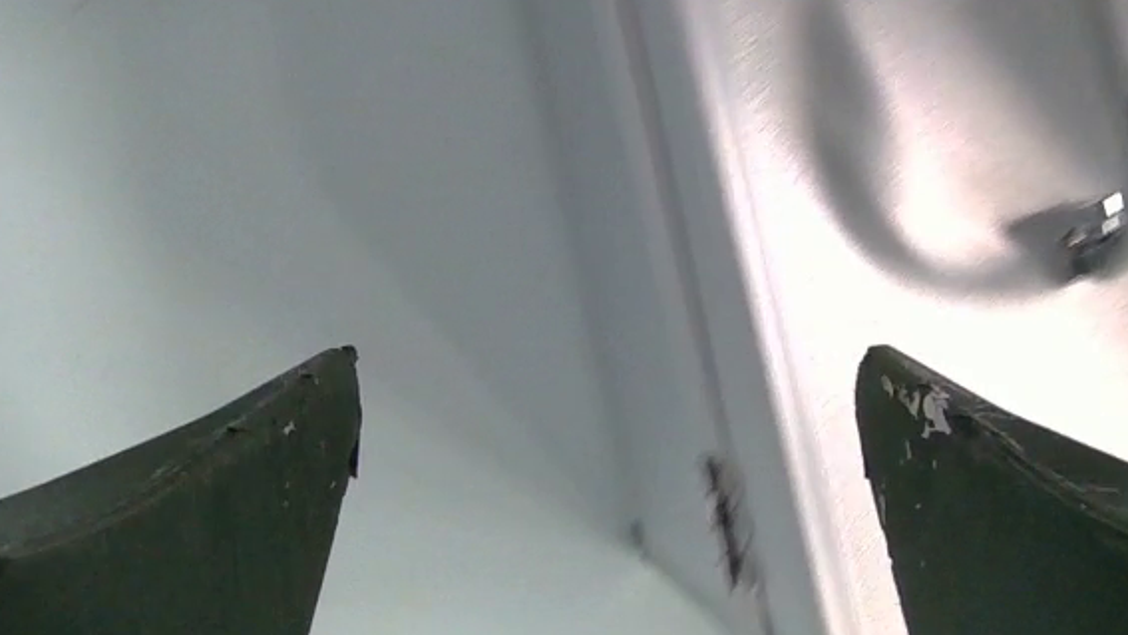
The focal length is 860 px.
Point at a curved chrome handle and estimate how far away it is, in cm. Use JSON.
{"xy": [1119, 225], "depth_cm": 18.8}
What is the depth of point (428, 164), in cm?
31.3
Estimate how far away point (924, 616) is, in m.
0.116
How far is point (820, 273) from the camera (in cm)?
17.4
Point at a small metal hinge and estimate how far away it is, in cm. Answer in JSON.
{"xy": [727, 506], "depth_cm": 19.9}
